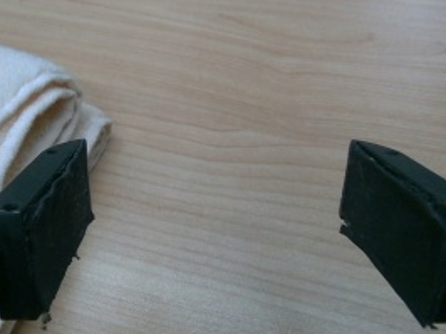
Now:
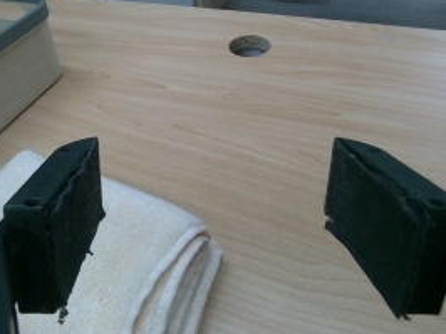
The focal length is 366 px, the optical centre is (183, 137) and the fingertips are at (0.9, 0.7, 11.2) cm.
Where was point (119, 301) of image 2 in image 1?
out of view
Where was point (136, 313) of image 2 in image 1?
out of view
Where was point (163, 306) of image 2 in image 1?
out of view
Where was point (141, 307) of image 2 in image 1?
out of view
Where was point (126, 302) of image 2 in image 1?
out of view
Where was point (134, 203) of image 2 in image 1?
out of view
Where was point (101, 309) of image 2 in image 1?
out of view
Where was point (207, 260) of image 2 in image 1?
[80, 127]
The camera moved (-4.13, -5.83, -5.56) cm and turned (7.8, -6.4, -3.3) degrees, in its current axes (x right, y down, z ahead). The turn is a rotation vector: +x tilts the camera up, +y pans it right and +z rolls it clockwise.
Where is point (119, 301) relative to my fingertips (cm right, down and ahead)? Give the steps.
Same point in image 1: out of view, so can't triangulate
Depth: about 18.9 cm
Right of the camera: about -3.4 cm
Down from the camera: about 8.6 cm
Offset = (right, down, depth) - fingertips = (-3.4, 8.6, 18.9) - (0.9, 0.7, 11.2) = (-4.3, 7.9, 7.7) cm
Is that point where the fingertips would close? no
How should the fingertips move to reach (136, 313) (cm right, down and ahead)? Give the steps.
Same point in image 1: out of view, so can't triangulate
Depth: about 18.1 cm
Right of the camera = (x - centre x) * depth / focal length = (136 - 183) * 18.1 / 366 = -2.3 cm
Down from the camera = (y - centre y) * depth / focal length = (313 - 137) * 18.1 / 366 = 8.7 cm
Offset = (right, down, depth) - fingertips = (-2.3, 8.7, 18.1) - (0.9, 0.7, 11.2) = (-3.2, 8.0, 6.9) cm
Is that point where the fingertips would close? no
